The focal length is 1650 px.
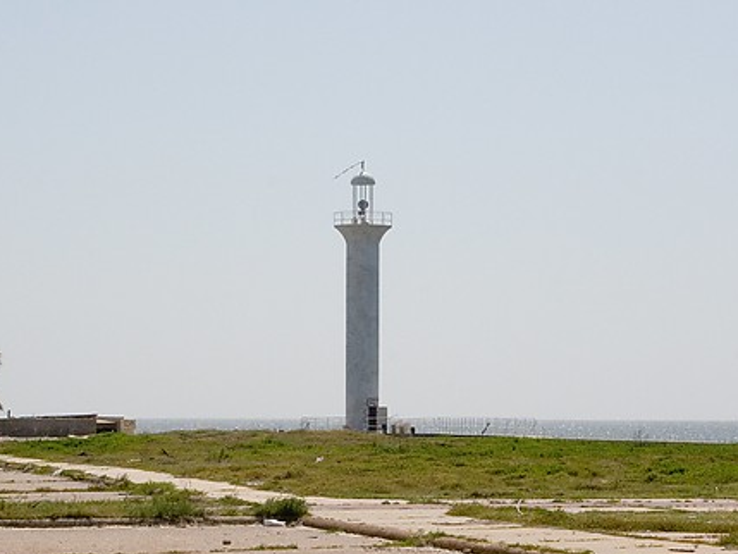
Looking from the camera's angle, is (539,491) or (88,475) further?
(88,475)

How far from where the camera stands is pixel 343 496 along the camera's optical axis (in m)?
32.9

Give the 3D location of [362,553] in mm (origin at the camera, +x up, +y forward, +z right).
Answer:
(-3390, 20199, -84)

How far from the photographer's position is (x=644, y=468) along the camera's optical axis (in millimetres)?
44706

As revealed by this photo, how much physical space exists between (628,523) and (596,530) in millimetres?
799

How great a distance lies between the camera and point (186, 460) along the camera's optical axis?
52692mm

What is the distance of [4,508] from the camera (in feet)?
90.8

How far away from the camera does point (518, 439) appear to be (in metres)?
63.9

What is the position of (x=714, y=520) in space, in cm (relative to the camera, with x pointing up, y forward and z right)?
(-366, 2483, 520)

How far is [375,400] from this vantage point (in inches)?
2985

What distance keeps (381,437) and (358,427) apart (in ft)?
30.1

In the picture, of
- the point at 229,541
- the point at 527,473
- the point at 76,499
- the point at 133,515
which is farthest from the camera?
the point at 527,473

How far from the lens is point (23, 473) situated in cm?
4577

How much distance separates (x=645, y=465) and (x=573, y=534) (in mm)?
24836

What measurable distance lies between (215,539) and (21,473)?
81.2 feet

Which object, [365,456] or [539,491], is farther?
[365,456]

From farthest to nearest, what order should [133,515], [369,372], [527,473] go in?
[369,372] → [527,473] → [133,515]

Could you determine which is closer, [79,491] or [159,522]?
[159,522]

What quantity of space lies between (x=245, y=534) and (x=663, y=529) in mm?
5856

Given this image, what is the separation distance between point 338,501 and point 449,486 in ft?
18.4

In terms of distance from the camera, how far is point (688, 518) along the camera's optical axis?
2509 cm

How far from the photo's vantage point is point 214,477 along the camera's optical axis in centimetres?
4033

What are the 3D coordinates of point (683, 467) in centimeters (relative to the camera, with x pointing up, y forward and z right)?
(-508, 4416, 841)
